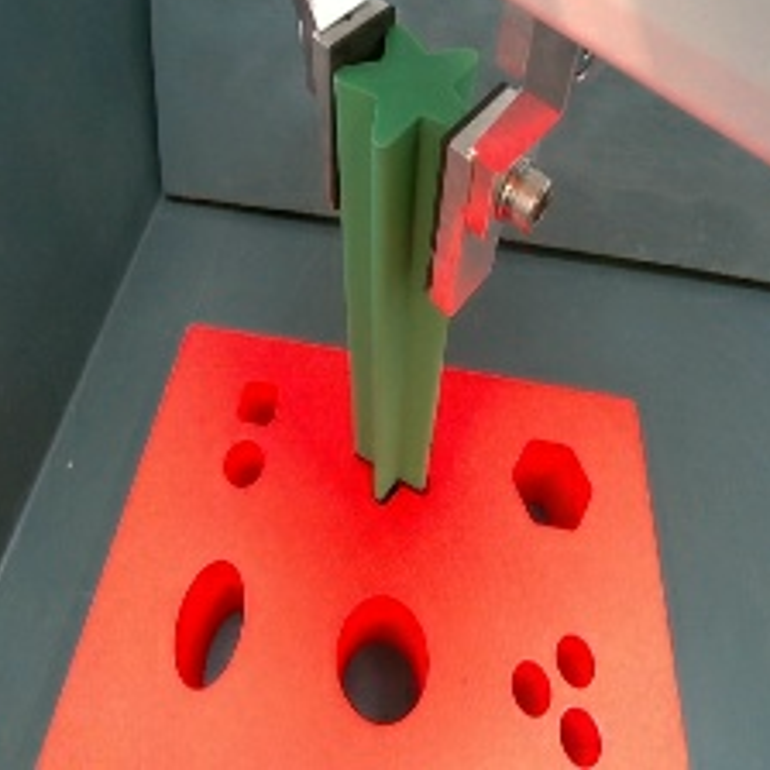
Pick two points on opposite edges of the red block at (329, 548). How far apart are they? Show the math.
True size ≈ 22.8 cm
Opposite edges: (115, 548), (654, 548)
Size in pixels = 654 - 115 = 539 px
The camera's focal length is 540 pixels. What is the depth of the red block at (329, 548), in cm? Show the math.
Depth = focal length · true size / size in pixels = 540 · 22.8 / 539 = 22.8 cm
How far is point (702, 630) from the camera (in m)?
0.258
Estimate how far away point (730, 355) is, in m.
0.338
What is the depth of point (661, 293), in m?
0.362
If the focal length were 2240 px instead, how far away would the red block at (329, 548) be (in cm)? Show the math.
Depth = focal length · true size / size in pixels = 2240 · 22.8 / 539 = 94.8 cm
